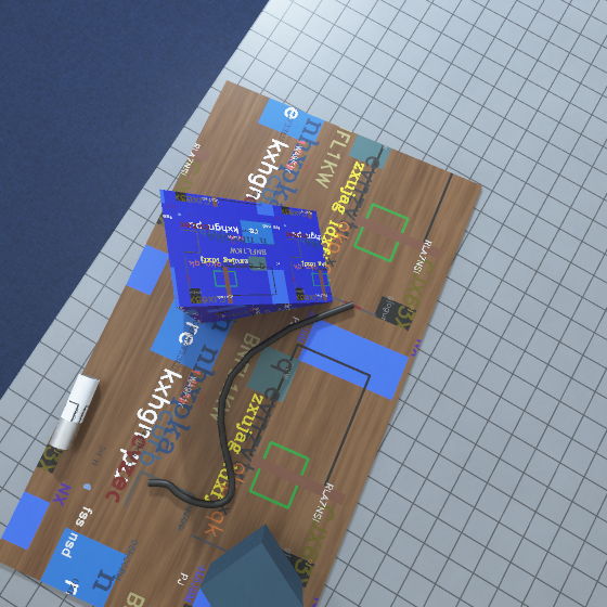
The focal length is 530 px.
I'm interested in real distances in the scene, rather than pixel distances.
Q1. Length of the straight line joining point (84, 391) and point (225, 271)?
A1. About 133 mm

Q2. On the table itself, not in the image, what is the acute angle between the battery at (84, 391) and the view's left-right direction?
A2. About 70°

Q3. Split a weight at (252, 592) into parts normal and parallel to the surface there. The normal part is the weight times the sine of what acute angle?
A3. About 90°

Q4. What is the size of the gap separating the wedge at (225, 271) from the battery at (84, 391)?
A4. About 80 mm

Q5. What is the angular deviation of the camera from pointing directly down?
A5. About 9°

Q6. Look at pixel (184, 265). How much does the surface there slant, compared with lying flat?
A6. About 42°

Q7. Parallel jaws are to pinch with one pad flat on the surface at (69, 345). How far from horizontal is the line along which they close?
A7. About 90°

